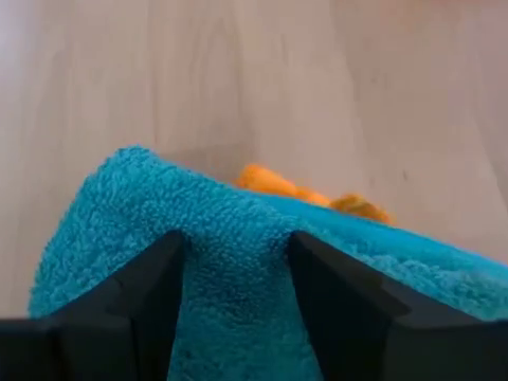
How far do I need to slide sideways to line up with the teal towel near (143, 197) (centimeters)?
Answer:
Left 3.2 centimeters.
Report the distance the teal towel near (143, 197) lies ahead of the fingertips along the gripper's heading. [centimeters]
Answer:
1.0 centimeters.
